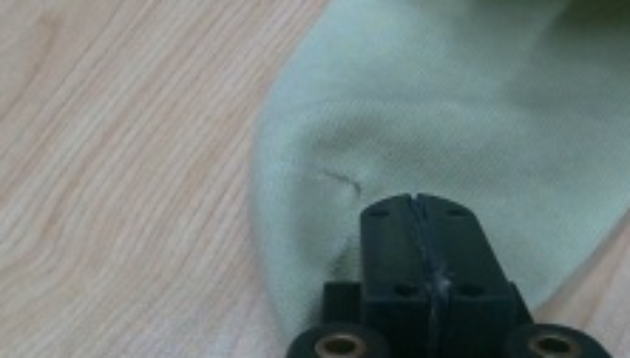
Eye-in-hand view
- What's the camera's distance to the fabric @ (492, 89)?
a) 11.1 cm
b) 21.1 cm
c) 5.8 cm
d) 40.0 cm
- a)
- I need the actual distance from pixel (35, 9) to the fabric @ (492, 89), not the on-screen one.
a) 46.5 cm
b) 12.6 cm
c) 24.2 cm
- b)
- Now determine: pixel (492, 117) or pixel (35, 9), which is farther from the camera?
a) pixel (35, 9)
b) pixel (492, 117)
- a)
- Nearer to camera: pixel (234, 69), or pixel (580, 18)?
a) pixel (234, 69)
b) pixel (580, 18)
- b)
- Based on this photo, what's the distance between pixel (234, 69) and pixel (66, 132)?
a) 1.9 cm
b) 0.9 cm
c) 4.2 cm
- c)
